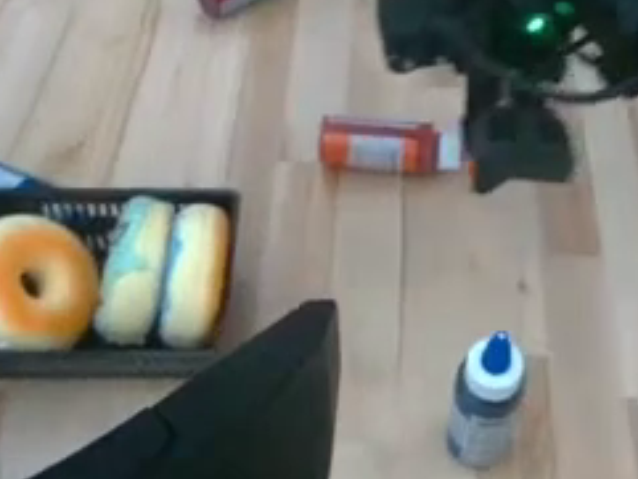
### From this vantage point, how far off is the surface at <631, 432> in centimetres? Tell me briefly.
Roughly 49.1 centimeters.

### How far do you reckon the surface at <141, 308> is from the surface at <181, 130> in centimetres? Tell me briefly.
It comes to 20.4 centimeters.

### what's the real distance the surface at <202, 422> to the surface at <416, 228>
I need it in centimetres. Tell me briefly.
They're about 52.1 centimeters apart.

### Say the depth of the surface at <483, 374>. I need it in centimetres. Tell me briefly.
That's 41.4 centimeters.

